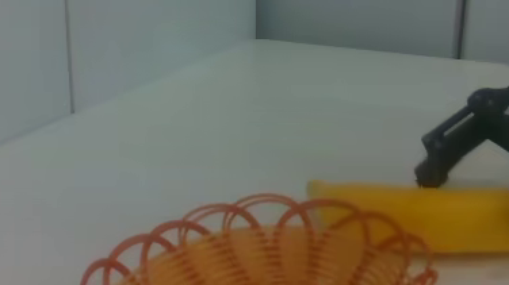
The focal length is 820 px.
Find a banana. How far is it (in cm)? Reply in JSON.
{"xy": [456, 220], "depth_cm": 47.2}
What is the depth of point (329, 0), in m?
1.011
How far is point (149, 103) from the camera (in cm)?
77.9
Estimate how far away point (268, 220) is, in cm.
52.6
